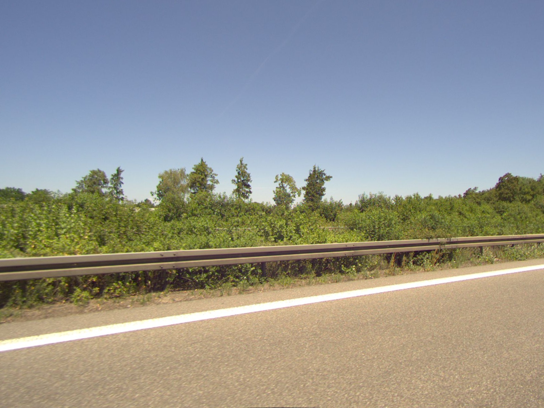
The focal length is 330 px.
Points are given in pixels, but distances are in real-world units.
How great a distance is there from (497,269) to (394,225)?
2.69m

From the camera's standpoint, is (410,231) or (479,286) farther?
(410,231)

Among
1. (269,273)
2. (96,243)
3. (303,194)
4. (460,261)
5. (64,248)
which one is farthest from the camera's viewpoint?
(303,194)

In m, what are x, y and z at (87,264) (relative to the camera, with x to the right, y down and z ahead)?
(-2.80, 0.87, 5.18)

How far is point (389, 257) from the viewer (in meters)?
9.01

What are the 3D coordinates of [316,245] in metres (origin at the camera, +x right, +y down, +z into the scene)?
(0.97, 0.86, 7.18)

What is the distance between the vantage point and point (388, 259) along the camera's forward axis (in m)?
8.90

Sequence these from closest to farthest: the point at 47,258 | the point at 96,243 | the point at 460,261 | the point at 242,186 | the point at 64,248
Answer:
1. the point at 47,258
2. the point at 64,248
3. the point at 96,243
4. the point at 460,261
5. the point at 242,186

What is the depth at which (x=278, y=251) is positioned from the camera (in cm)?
678

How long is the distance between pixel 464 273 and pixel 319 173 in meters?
52.9

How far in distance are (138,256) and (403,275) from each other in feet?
17.7

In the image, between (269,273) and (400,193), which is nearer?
(269,273)

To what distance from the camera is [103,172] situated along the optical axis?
243 ft

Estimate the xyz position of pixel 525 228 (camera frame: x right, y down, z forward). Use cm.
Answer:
(981, 90, 1264)

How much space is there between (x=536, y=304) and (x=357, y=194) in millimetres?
42570

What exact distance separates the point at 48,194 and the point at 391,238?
99.3ft

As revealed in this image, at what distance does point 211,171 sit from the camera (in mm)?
66467

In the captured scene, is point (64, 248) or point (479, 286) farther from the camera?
point (479, 286)

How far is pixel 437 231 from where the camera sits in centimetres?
929

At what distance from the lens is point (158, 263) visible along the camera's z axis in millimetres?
5675

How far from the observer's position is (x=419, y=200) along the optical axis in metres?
45.8

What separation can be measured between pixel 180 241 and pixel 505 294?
597cm

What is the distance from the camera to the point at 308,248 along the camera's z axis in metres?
7.15
